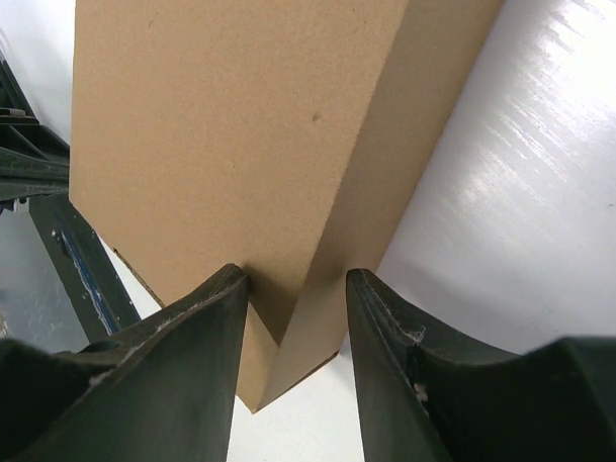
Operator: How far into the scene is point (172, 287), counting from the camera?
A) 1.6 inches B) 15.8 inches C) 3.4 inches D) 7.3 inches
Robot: D
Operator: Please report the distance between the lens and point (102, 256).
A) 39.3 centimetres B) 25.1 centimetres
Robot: A
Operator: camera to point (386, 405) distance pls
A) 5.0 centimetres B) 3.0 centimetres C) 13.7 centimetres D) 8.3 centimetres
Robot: D
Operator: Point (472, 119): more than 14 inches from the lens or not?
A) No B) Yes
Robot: A
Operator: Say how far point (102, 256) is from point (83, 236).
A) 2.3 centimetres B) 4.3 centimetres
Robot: B
